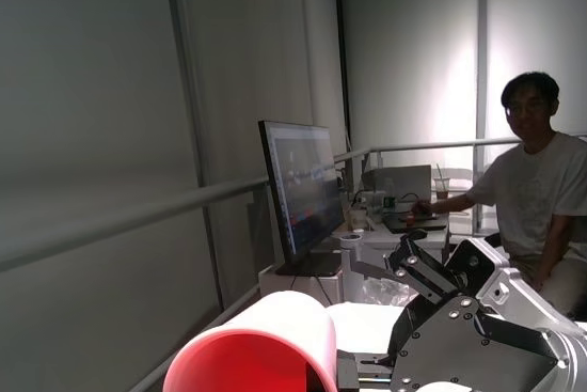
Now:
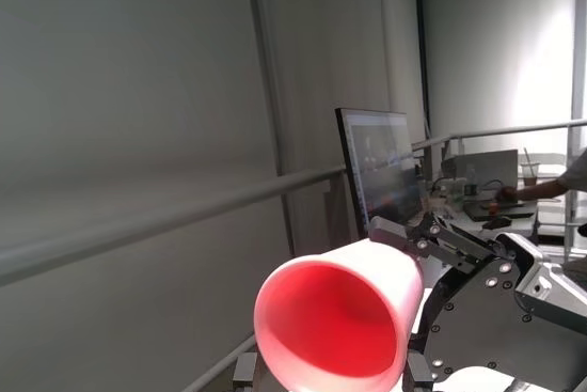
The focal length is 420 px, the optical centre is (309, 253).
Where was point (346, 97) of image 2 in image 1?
[269, 108]
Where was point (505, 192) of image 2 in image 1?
[420, 205]
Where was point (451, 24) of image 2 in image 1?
[370, 42]
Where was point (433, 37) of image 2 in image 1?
[353, 54]
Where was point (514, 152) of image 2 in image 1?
[428, 167]
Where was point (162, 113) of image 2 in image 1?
[69, 117]
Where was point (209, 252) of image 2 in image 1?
[123, 267]
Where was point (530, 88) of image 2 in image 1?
[441, 107]
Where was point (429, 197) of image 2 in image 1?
[351, 208]
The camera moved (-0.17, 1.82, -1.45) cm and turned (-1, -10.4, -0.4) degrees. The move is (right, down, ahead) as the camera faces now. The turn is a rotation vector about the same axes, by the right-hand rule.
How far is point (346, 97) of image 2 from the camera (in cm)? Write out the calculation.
Same point in image 1: (269, 108)
Lens distortion: small
Corrected for the turn = (269, 108) rotated by (1, 10.4, 0.4) degrees = (346, 100)
Parallax in y = 100 - 97 = 3 px, too small to triangulate
Depth by eye: about 195.5 cm
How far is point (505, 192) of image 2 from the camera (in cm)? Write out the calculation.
Same point in image 1: (420, 205)
Lens distortion: small
Corrected for the turn = (420, 205) rotated by (1, 10.4, 0.4) degrees = (507, 195)
Parallax in y = 195 - 192 = 3 px, too small to triangulate
Depth by eye: about 198.7 cm
